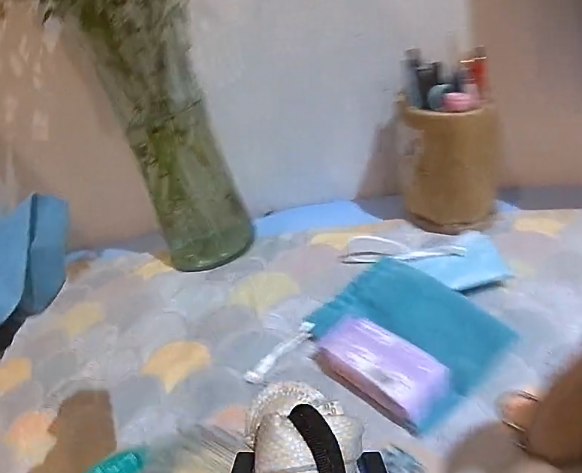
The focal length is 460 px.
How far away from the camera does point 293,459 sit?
0.11 meters

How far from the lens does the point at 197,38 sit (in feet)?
1.35

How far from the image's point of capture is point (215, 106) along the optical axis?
0.45m

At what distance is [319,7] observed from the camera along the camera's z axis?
1.268ft

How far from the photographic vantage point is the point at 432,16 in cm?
38.0

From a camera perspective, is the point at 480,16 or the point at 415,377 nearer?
the point at 415,377

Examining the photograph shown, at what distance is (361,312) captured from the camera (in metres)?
0.32

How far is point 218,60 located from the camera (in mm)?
421

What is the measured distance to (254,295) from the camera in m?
0.38

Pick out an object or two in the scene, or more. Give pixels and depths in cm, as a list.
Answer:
- black strap (327, 450): 10.7 cm
- teal pouch (418, 319): 30.0 cm
- blue face mask (471, 262): 33.2 cm
- purple packet (384, 372): 26.4 cm
- mat (116, 363): 35.4 cm
- pen cup (446, 162): 36.6 cm

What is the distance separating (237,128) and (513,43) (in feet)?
0.93

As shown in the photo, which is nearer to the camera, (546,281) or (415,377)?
(415,377)

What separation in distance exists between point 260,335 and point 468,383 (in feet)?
0.51

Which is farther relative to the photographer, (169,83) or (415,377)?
(169,83)

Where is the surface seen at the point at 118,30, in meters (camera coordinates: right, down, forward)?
(-0.137, -0.175, 0.334)

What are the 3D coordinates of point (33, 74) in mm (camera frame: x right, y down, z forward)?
(-273, -192, 429)

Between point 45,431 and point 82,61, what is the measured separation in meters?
0.35

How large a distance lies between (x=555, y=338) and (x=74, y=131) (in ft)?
1.63
